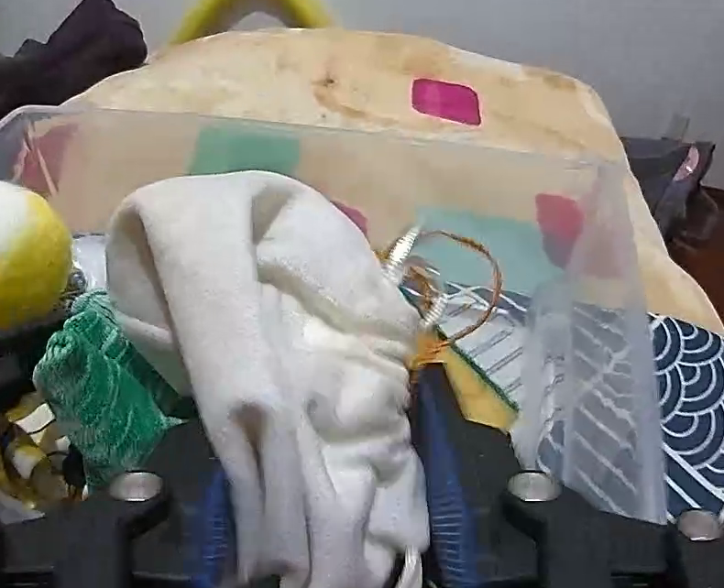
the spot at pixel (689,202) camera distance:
1.417m
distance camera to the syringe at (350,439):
not found
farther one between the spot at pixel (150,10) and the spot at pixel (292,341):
the spot at pixel (150,10)
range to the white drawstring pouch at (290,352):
0.094m
